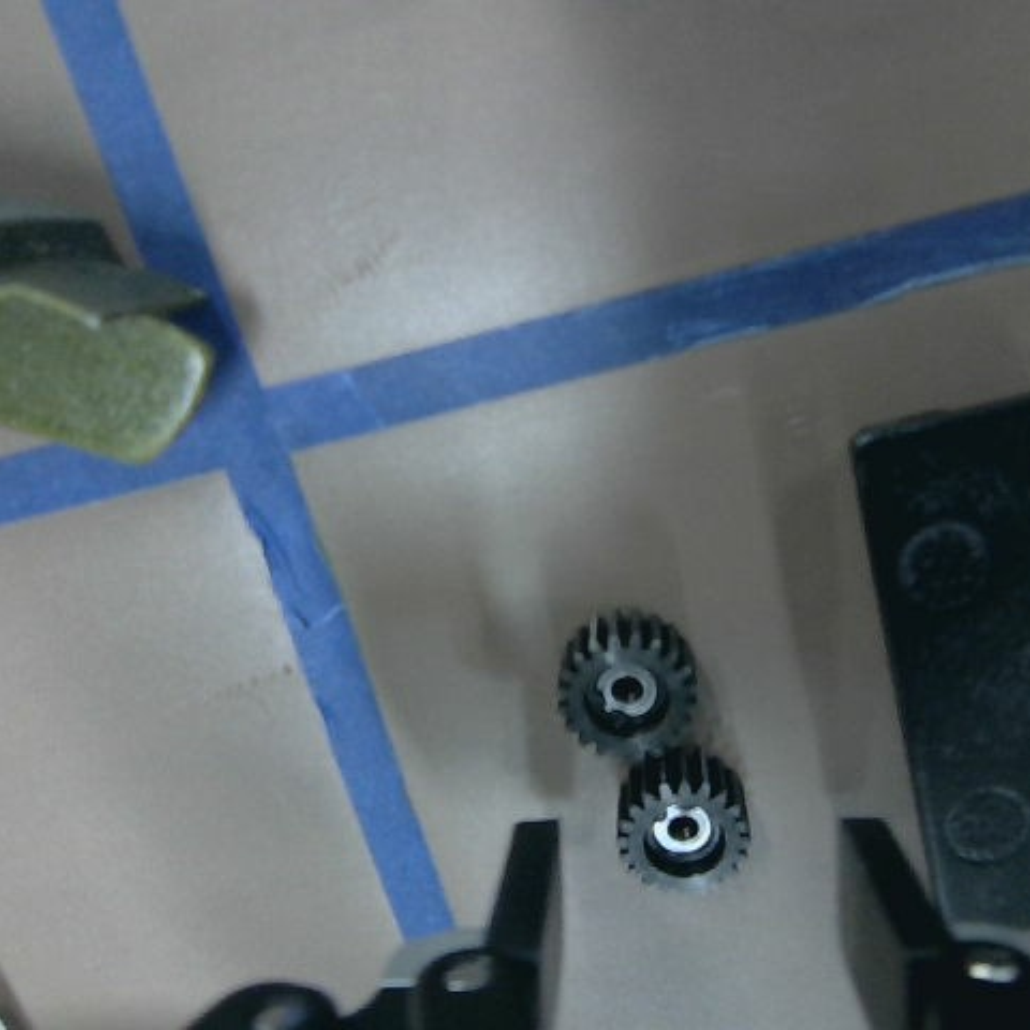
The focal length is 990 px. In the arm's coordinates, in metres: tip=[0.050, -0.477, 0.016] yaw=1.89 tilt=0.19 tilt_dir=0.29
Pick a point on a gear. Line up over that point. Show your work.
Gear: at (685, 816)
Where the gripper would land: (697, 867)
Gap right in the image ≈ -0.002 m
Gap up in the image ≈ 0.008 m
Image right, in the arm's axes = (cos(yaw), sin(yaw)) = (cos(1.89), sin(1.89)) = (-0.314, 0.949)
Image up, in the arm's axes = (-sin(yaw), cos(yaw)) = (-0.949, -0.314)
Move = gap right × image right + gap up × image up = -0.002 × (-0.314, 0.949) + 0.008 × (-0.949, -0.314) = (-0.007, -0.004) m
New position = tip + move = (0.050, -0.477) + (-0.007, -0.004) = (0.043, -0.481) m
Distance to move = √((-0.007)² + (-0.004)²) = 0.008 m
Lined up to begin with (within 0.02 m)? 0.008 < 0.02, so yes
